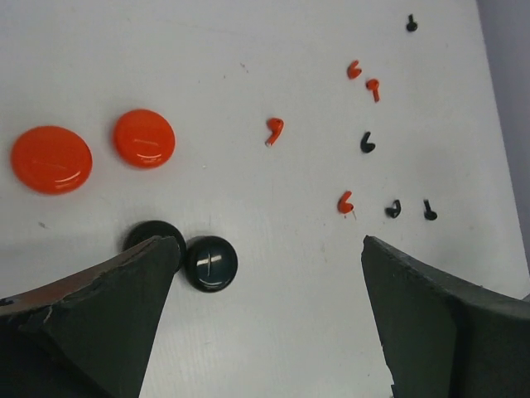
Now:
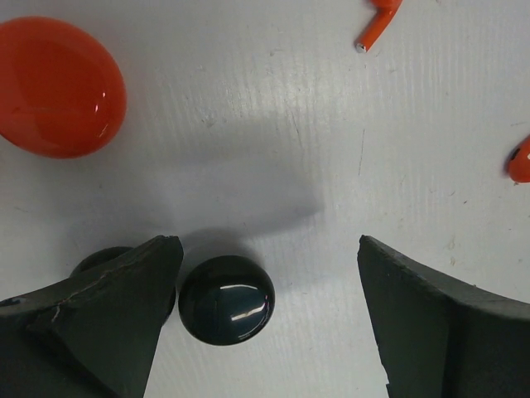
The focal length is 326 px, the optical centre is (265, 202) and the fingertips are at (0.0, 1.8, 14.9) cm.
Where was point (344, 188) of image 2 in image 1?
[266, 209]
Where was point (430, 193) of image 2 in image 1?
[307, 217]
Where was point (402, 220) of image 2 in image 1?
[297, 231]
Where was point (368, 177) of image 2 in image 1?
[276, 204]
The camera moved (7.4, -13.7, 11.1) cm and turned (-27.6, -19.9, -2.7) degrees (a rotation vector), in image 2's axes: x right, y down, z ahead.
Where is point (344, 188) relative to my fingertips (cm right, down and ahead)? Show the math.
Same point in image 1: (266, 209)
Lens distortion: small
Corrected for the turn = (266, 209) rotated by (27.6, 19.9, 2.7) degrees = (398, 36)
Shift in y = 36 - 188 = -152 px
Pixels from centre = 36 - 202 = -166 px
Depth = (focal length · move down - pixels from centre · move ahead) / shift = (326 · (-13.7) - (-166) · 11.1) / (-152) = (-4466.2 - (-1842.6)) / (-152) = -2623.6 / (-152) = 17.3 cm
Right of the camera = (x - centre x) · depth / focal length = (344 - 265) · 17.3 / 326 = 4.2 cm
Down from the camera = (y - centre y) · depth / focal length = (188 - 202) · 17.3 / 326 = -0.7 cm
From the fingertips = (right, down, depth) - fingertips = (4.2, -0.7, 17.3) - (0.0, 1.8, 14.9) = (4.2, -2.5, 2.4) cm
Between the fingers? no
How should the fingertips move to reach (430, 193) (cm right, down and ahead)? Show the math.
Same point in image 1: (307, 217)
Lens distortion: small
Corrected for the turn = (307, 217) rotated by (27.6, 19.9, 2.7) degrees = (451, 45)
Shift in y = 45 - 193 = -148 px
Pixels from centre = 45 - 202 = -157 px
Depth = (focal length · move down - pixels from centre · move ahead) / shift = (326 · (-13.7) - (-157) · 11.1) / (-148) = (-4466.2 - (-1742.7)) / (-148) = -2723.5 / (-148) = 18.4 cm
Right of the camera = (x - centre x) · depth / focal length = (430 - 265) · 18.4 / 326 = 9.3 cm
Down from the camera = (y - centre y) · depth / focal length = (193 - 202) · 18.4 / 326 = -0.5 cm
From the fingertips = (right, down, depth) - fingertips = (9.3, -0.5, 18.4) - (0.0, 1.8, 14.9) = (9.3, -2.3, 3.5) cm
Between the fingers? no
